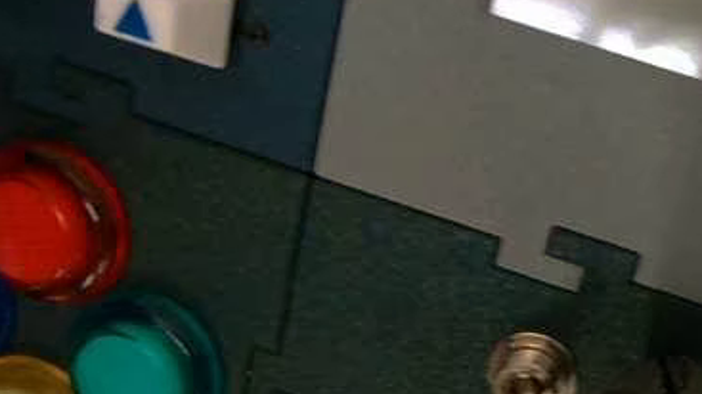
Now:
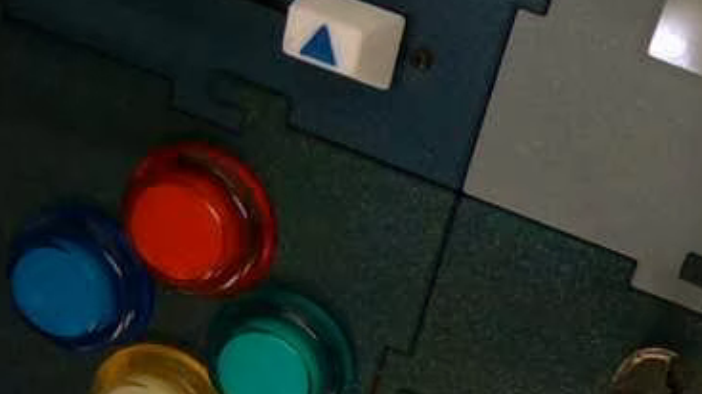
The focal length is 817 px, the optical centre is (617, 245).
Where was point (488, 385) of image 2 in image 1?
[361, 382]
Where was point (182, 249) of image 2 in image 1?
[33, 252]
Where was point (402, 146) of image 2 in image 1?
[248, 129]
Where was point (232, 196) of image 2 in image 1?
[81, 193]
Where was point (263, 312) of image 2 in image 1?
[120, 315]
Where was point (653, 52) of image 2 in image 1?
[496, 11]
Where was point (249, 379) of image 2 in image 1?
[112, 387]
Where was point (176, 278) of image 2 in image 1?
[28, 282]
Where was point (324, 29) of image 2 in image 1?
[135, 2]
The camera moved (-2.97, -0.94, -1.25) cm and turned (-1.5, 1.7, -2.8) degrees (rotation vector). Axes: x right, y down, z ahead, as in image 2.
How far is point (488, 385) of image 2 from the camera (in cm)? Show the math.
Match in image 1: (361, 382)
Lens distortion: small
Without the rotation = (361, 382) rotated by (1.5, -1.7, 2.8) degrees = (329, 348)
Disparity in x = 329 - 488 = -159 px
Pixels from centre = 329 - 617 = -288 px
Depth = (focal length × move right - pixels from centre × move ahead) / disparity = (817 × (-2.97) - (-288) × (-1.25)) / (-159) = (-2426.49 - 360) / (-159) = -2786.49 / (-159) = 17.5 cm
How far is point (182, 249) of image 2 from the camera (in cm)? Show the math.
Match in image 1: (33, 252)
Lens distortion: too large to triangulate
Estimated depth ≈ 16.5 cm
